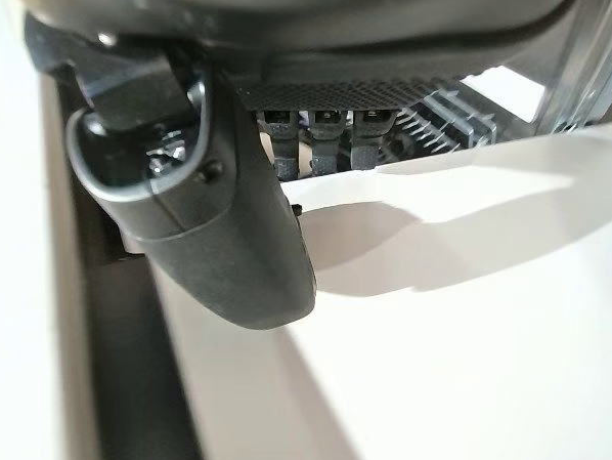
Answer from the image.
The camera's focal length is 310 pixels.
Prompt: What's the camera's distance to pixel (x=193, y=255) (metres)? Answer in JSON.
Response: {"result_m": 0.07}

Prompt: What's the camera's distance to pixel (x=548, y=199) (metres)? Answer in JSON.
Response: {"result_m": 0.19}

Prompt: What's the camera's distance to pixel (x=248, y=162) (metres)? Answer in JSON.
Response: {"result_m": 0.06}

